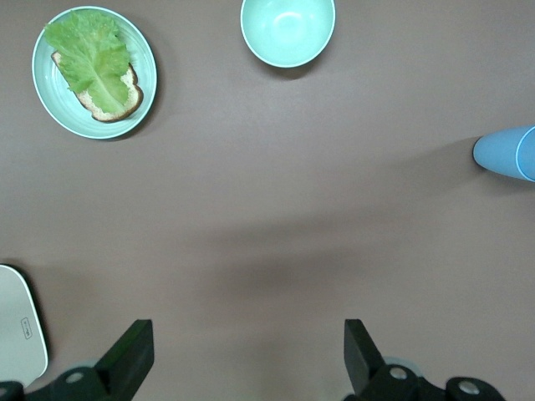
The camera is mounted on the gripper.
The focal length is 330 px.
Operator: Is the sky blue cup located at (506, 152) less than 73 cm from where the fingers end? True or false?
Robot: True
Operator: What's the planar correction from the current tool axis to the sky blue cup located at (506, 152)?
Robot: Right by 32.2 cm and up by 10.7 cm
